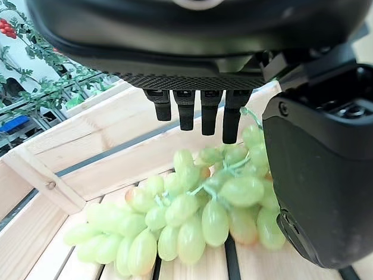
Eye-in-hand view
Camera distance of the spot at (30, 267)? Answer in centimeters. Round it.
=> 25 cm, roughly.
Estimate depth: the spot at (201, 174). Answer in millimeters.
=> The depth is 173 mm.
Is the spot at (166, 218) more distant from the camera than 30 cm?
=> no
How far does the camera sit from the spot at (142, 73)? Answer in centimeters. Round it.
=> It's 7 cm away.
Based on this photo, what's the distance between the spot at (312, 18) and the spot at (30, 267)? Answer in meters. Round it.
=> Looks like 0.38 m.
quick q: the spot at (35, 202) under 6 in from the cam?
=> no
